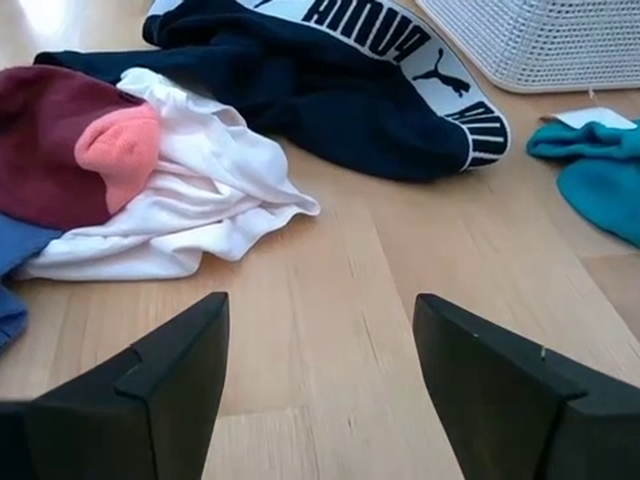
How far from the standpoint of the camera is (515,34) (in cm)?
28.7

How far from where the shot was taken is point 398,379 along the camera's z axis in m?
0.174

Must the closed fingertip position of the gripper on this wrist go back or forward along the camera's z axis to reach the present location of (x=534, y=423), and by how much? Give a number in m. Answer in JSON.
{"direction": "back", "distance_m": 0.043}

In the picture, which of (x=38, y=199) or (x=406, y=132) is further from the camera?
(x=406, y=132)

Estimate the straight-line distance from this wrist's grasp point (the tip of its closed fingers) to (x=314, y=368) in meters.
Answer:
0.072

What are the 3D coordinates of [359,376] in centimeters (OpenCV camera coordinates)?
(1.5, 5.4, 17.3)

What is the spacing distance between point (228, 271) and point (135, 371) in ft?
0.455

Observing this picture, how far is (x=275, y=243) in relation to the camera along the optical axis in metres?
0.213

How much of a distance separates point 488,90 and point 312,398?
264 mm

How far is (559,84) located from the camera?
12.57 inches

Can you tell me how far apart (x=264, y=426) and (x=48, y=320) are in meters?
0.101

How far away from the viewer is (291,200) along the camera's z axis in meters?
0.211

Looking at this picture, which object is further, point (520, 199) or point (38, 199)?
point (520, 199)

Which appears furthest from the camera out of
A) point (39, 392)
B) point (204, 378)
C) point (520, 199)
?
point (520, 199)

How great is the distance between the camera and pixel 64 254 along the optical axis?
0.171 meters

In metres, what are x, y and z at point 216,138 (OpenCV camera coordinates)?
(-0.048, -0.048, 0.198)

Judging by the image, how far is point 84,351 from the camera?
16.7cm

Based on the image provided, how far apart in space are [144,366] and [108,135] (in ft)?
0.465

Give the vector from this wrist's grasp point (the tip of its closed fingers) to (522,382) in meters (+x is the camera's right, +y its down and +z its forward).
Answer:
(0.029, 0.003, -0.041)

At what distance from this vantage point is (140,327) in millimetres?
177

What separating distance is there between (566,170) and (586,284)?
0.075m

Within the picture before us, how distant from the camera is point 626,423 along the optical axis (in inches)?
2.04

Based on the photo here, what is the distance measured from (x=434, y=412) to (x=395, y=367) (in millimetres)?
22

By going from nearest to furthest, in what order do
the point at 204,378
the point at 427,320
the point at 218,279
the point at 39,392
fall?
the point at 204,378 → the point at 427,320 → the point at 39,392 → the point at 218,279

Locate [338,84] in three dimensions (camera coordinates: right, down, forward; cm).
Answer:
(1.0, -9.4, 26.1)

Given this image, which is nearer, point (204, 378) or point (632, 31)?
point (204, 378)

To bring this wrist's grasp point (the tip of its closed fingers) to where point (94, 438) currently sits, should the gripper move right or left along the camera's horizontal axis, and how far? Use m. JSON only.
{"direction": "left", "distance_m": 0.024}
